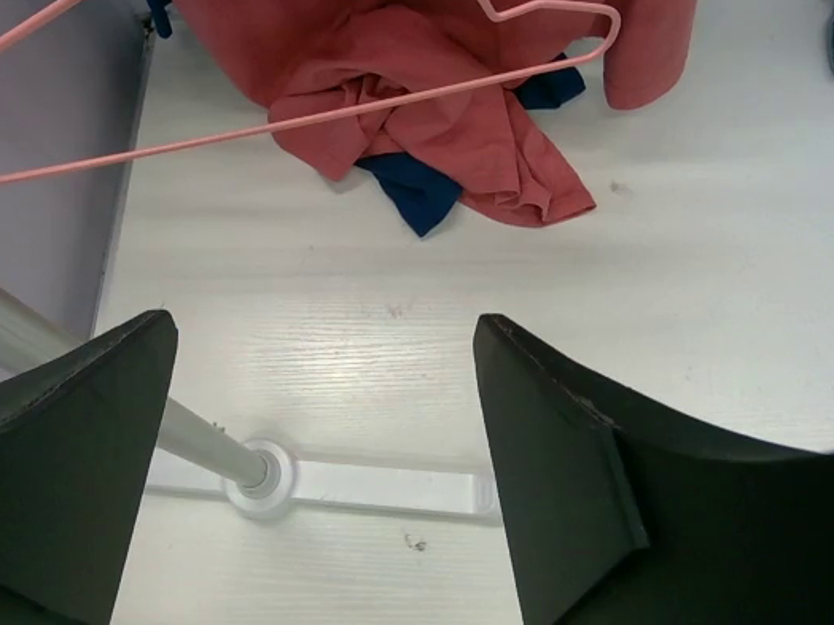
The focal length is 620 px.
Q: Could you work out how far sideways the hand needs to shift to line up with the coral-red shirt at pixel x=430, y=100?
A: Right: 80 millimetres.
Q: Tell me how far the end effector's fingertips are from the navy garment at pixel x=417, y=188.
A: 434 millimetres.
Q: How far past the fingertips, in the pointing direction, is the coral-red shirt at pixel x=430, y=100?
A: 370 millimetres.
